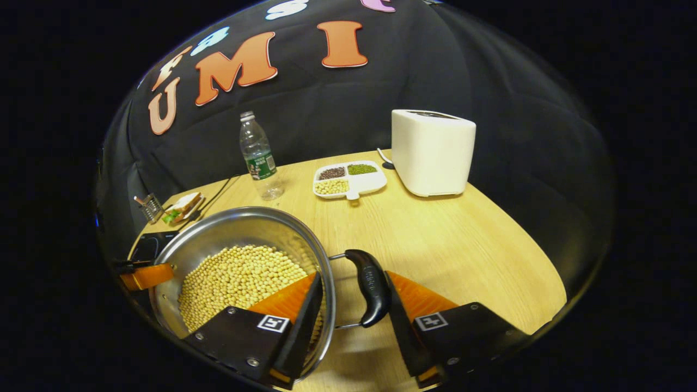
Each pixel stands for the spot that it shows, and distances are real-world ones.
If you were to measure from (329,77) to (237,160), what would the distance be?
487mm

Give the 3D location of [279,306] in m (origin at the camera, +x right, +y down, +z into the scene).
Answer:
(-0.045, 0.076, 0.083)

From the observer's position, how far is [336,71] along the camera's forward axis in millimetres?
441

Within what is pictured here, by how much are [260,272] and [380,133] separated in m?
0.63

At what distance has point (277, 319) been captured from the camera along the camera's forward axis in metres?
0.06

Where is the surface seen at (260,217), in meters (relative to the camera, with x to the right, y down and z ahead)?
(-0.111, 0.025, 0.193)

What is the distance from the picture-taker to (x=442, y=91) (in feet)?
1.73

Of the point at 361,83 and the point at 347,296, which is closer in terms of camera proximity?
the point at 347,296

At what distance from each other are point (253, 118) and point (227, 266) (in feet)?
1.00

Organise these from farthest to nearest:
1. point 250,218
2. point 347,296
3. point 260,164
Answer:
1. point 260,164
2. point 250,218
3. point 347,296

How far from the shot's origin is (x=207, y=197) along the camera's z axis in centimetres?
41.4

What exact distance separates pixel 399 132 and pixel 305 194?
24.4 centimetres

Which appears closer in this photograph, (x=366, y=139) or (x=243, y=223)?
(x=243, y=223)

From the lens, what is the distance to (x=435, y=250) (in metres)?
0.20

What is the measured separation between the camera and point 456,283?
0.15m

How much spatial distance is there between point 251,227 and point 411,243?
0.720ft

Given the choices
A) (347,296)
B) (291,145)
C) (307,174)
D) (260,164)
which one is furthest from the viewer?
(291,145)

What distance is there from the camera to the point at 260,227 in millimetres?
201

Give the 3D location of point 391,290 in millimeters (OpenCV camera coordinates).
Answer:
(31, 76, 110)

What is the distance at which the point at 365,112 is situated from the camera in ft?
1.82

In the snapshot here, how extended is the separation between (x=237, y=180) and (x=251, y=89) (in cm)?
37.3

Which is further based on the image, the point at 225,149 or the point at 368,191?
the point at 225,149

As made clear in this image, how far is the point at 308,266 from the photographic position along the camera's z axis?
0.17 metres
